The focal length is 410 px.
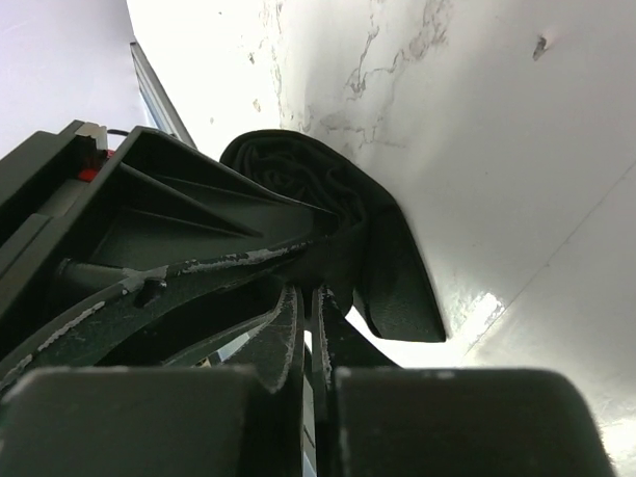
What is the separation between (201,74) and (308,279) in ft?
0.767

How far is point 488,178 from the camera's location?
0.331 feet

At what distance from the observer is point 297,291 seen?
0.436 feet

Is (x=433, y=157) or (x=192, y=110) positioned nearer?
(x=433, y=157)

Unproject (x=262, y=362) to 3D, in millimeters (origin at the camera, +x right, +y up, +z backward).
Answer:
(-11, -24, -80)

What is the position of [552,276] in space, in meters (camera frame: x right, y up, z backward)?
(0.055, -0.009, -0.094)

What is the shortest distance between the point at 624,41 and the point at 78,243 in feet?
0.403

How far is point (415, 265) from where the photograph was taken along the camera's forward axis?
137 millimetres

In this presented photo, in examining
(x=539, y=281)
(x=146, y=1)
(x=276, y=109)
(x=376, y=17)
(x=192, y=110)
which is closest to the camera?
(x=539, y=281)

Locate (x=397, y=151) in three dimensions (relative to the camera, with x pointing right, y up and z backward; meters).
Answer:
(0.025, 0.028, -0.130)

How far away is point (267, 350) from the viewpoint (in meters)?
0.086

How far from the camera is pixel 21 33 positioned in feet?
1.734

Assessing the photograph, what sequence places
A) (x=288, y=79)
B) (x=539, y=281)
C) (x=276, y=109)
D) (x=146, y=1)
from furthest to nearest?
(x=146, y=1)
(x=276, y=109)
(x=288, y=79)
(x=539, y=281)

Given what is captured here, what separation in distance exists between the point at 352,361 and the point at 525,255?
0.170 ft

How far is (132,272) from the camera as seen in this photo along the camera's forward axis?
9.9 centimetres

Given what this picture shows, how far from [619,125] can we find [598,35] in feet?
0.053

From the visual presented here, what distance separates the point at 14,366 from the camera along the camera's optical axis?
0.235ft

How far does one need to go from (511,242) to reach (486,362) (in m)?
0.043

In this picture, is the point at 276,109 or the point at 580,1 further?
the point at 276,109

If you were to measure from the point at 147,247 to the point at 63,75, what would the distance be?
24.39 inches

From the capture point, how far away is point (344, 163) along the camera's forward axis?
0.157m

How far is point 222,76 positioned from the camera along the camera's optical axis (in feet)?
0.865

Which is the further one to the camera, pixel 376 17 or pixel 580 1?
pixel 376 17
